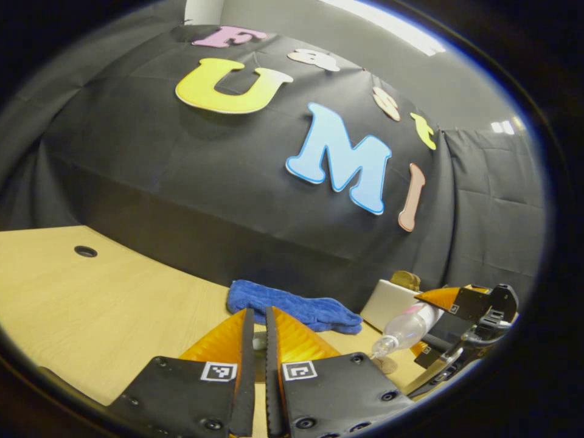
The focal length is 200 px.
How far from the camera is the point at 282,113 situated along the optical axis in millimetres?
524

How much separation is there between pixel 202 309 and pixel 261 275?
0.224 m

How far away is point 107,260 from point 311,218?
53.0cm

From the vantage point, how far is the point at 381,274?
651 millimetres

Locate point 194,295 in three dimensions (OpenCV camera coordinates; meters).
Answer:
(-0.196, 0.183, 0.335)

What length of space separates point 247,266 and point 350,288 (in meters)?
0.362

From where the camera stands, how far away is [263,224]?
50.1cm

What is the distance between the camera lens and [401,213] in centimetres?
68.2

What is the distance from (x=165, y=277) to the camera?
34.8 centimetres

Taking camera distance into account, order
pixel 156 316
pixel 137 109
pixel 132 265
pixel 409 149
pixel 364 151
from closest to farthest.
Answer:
pixel 156 316 < pixel 132 265 < pixel 137 109 < pixel 364 151 < pixel 409 149

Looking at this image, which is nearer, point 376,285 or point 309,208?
point 309,208

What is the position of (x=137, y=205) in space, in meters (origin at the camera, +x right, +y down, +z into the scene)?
(-0.392, -0.045, 0.385)

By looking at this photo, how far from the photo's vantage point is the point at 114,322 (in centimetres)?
12.9

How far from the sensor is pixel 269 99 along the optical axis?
504 mm

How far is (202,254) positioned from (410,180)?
2.765 feet

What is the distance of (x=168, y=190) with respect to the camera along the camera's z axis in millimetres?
414

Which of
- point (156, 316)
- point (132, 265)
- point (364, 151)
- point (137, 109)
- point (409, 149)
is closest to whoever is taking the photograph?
point (156, 316)

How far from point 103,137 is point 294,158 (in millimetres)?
592

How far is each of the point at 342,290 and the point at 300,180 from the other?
1.372ft

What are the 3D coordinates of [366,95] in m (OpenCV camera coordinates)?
(0.377, -0.636, 0.676)

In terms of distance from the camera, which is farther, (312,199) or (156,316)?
(312,199)

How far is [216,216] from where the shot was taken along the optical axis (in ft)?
1.508

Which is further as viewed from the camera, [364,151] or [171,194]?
[364,151]
